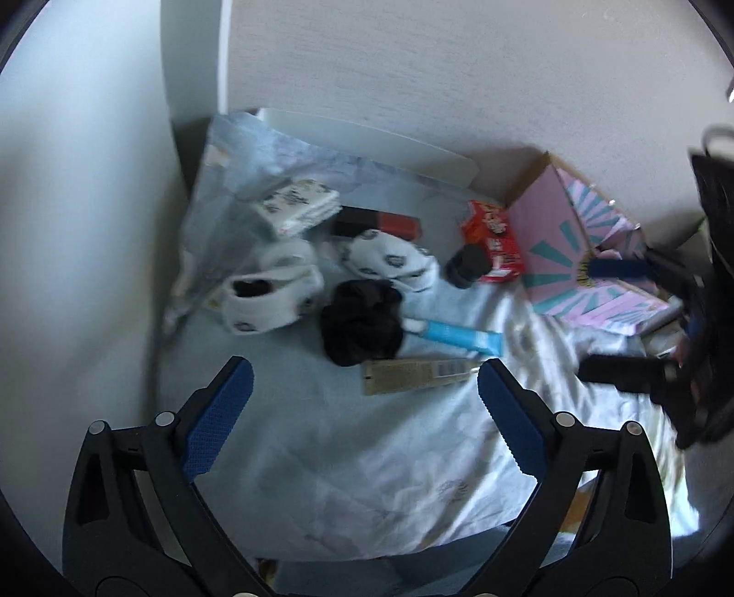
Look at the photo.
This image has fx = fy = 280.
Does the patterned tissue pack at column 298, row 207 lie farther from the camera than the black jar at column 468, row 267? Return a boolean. false
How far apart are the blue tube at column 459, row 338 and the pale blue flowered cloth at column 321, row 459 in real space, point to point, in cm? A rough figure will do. about 14 cm
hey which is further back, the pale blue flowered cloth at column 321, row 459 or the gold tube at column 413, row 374 the gold tube
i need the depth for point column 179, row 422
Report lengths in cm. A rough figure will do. about 6 cm
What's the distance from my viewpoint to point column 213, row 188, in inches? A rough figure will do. about 7 in
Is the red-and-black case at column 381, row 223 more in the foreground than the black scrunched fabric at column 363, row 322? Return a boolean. false
